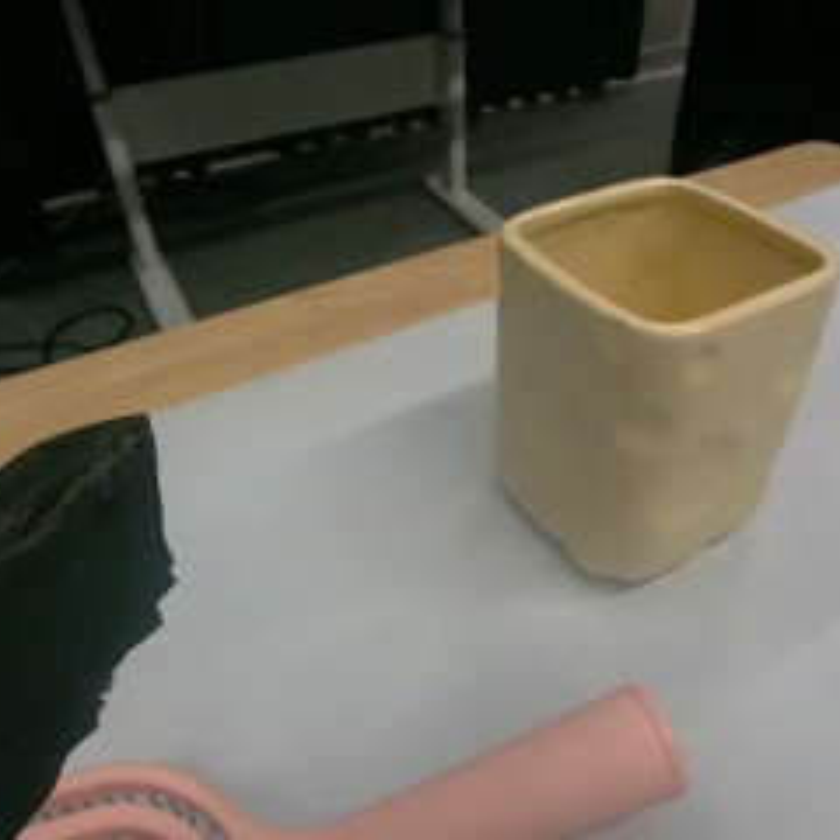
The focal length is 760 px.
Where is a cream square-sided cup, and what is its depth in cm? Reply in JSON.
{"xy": [663, 372], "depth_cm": 20.3}
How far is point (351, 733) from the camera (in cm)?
23.0
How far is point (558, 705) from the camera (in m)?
0.236
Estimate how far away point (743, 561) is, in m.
0.277
